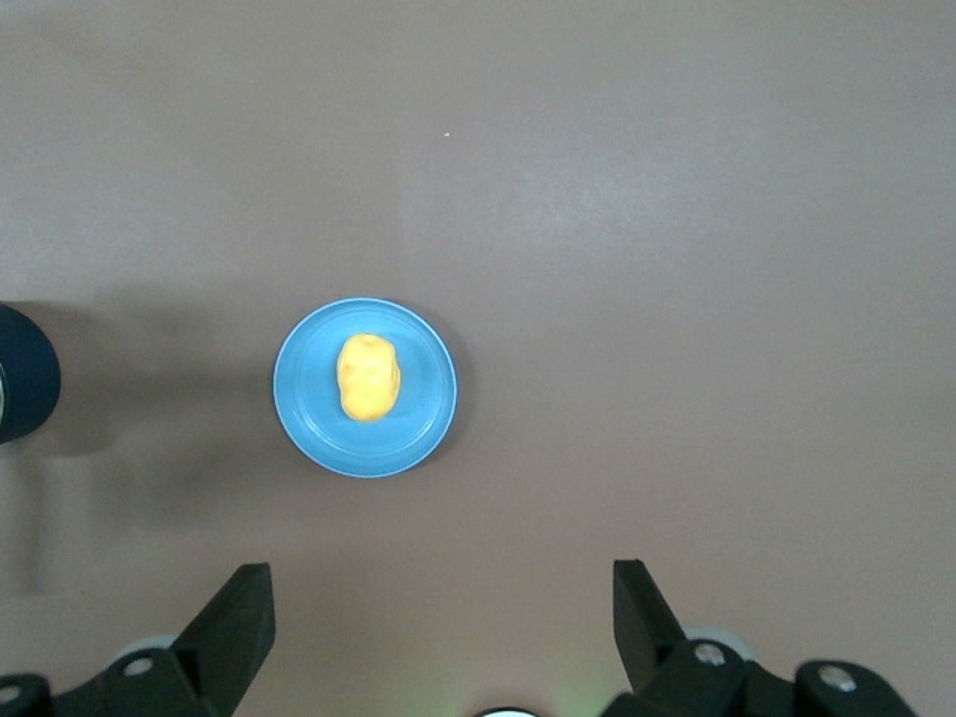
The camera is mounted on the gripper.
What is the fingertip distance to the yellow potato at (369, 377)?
Distance is 43.7 centimeters.
